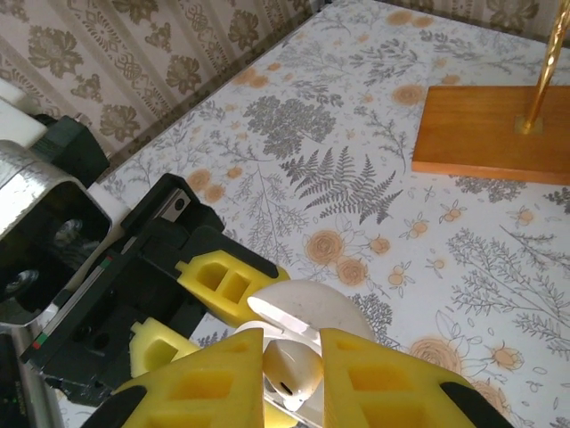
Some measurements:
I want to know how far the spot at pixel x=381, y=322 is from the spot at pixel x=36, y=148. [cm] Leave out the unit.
29.2

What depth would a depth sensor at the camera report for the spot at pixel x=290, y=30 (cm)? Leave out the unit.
70.8

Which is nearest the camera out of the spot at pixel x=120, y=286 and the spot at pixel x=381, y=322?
spot at pixel x=120, y=286

